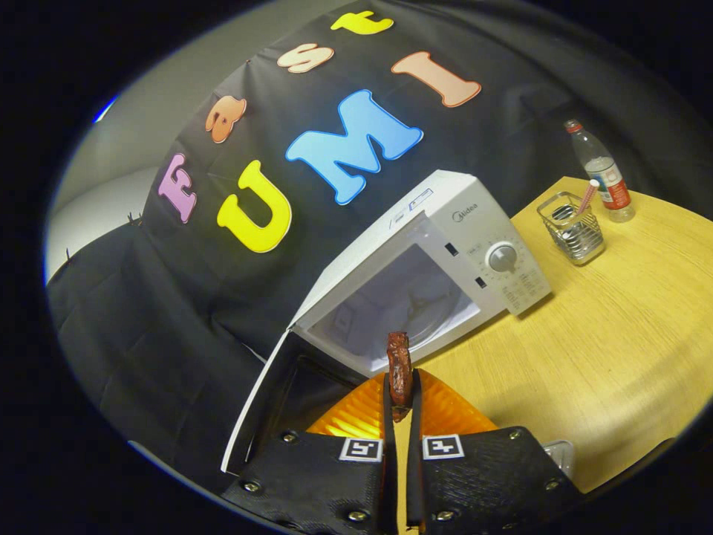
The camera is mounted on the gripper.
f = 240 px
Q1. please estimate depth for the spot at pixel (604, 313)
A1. ~17.5 cm

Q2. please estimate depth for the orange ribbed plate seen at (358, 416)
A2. ~8.6 cm

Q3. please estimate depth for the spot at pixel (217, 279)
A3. ~91.3 cm

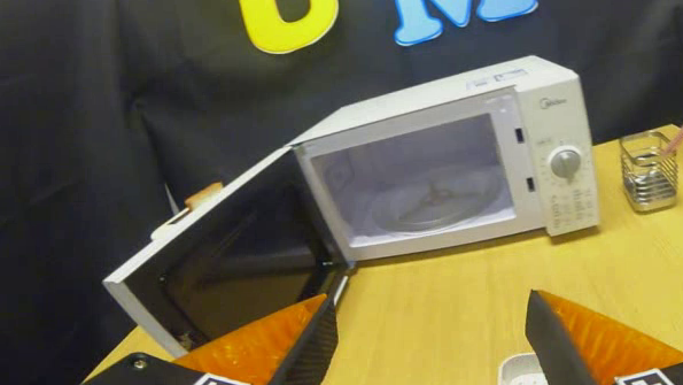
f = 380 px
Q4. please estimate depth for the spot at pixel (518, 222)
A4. ~45.7 cm

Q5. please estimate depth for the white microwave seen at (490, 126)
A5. ~42.6 cm

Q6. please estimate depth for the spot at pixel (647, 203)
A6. ~37.9 cm

